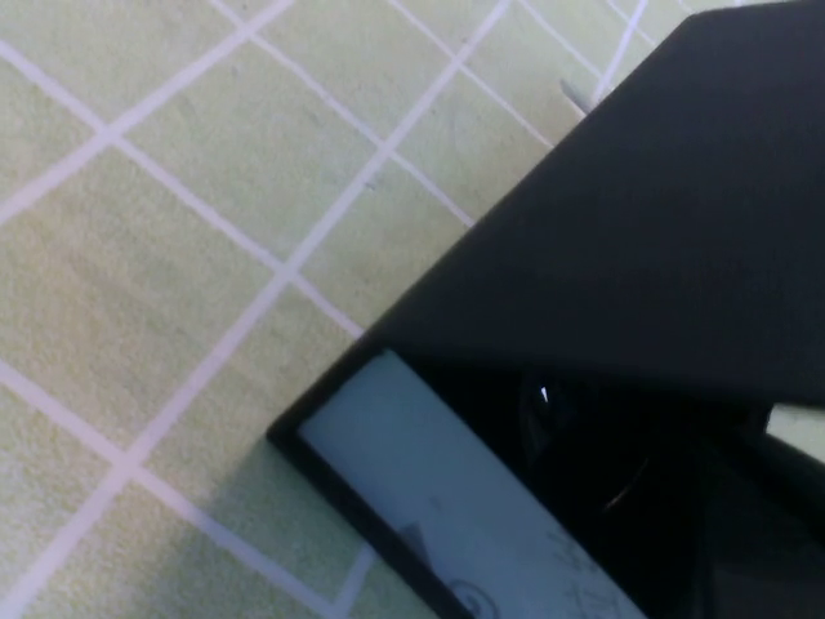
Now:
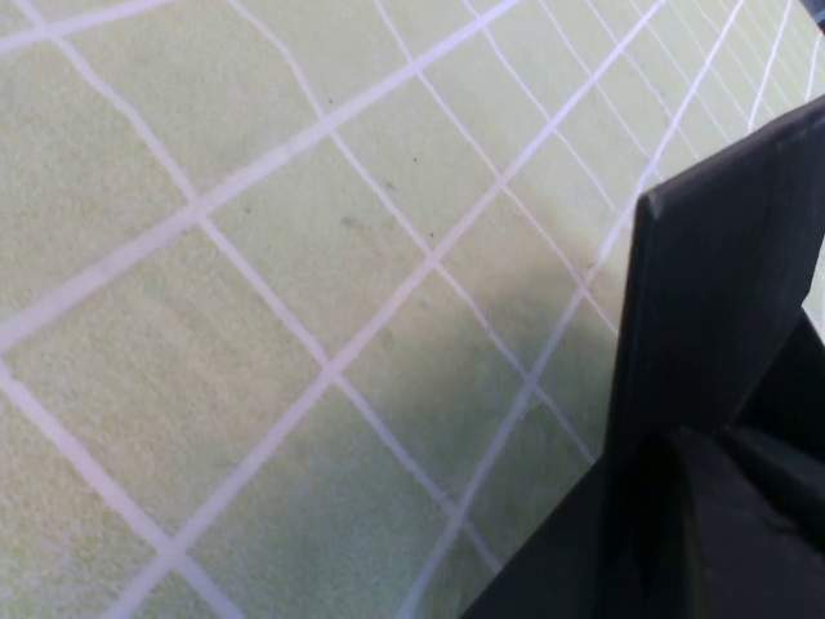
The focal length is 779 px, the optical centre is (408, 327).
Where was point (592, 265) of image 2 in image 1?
[467, 40]
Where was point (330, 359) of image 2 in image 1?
[106, 121]
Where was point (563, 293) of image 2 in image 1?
[428, 66]
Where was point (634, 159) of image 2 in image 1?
out of view
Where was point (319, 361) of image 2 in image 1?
[89, 123]
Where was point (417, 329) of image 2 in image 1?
[225, 96]
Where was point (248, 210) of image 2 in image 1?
out of view
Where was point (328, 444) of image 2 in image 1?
[104, 201]
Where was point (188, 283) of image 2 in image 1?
out of view
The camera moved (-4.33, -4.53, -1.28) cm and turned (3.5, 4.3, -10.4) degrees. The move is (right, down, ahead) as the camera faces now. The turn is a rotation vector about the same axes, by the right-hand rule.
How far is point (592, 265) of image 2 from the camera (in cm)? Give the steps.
In image 1: (467, 40)
Lens distortion: small
With the camera's turn undone = (467, 40) rotated by (-3.5, -4.3, 10.4) degrees = (453, 104)
Parallax in y = 104 - 265 = -161 px
Pixels from centre = 104 - 327 = -223 px
Depth = (focal length × move down - pixels from centre × move ahead) / parallax = (779 × (-4.53) - (-223) × (-1.28)) / (-161) = (-3528.87 - 285.44) / (-161) = -3814.31 / (-161) = 23.7 cm
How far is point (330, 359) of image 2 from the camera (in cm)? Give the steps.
In image 1: (106, 121)
Lens distortion: small
With the camera's turn undone = (106, 121) rotated by (-3.5, -4.3, 10.4) degrees = (82, 109)
Parallax in y = 109 - 359 = -250 px
Pixels from centre = 109 - 327 = -218 px
Depth = (focal length × move down - pixels from centre × move ahead) / parallax = (779 × (-4.53) - (-218) × (-1.28)) / (-250) = (-3528.87 - 279.04) / (-250) = -3807.91 / (-250) = 15.2 cm
